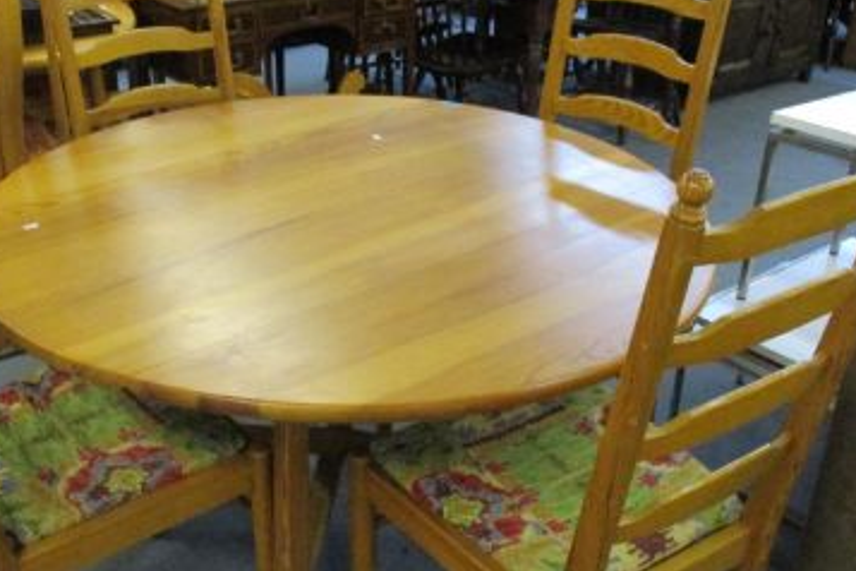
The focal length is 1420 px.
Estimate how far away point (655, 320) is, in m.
1.692
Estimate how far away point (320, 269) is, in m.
2.095
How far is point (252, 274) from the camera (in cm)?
208.2
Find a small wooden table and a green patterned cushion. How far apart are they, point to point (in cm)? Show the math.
Small wooden table: pixel (327, 277), depth ≈ 207.7 cm
Green patterned cushion: pixel (535, 485), depth ≈ 208.2 cm
Offset in the image plane ≈ 43.2 cm
Depth offset = 208.2 - 207.7 = 0.5 cm
Distance = √(offset in the image plane² + depth offset²) = √(43.2² + 0.5²) = 43.2 cm
